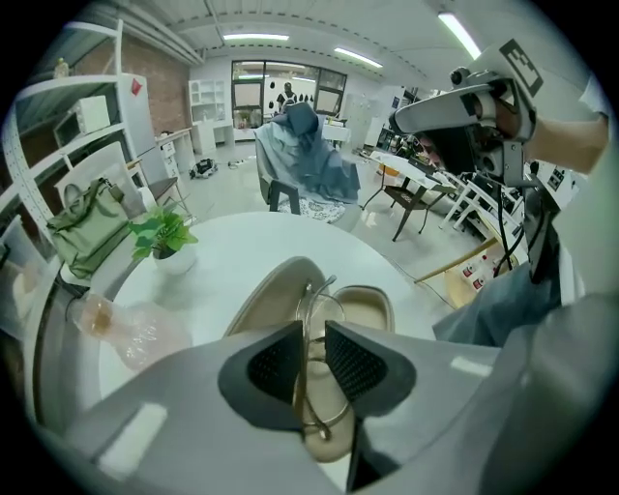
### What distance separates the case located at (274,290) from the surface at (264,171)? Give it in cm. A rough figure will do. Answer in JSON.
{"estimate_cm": 53}

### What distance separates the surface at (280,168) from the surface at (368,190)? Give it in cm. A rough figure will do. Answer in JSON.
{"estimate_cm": 176}

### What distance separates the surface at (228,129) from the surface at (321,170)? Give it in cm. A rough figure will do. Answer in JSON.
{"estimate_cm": 403}

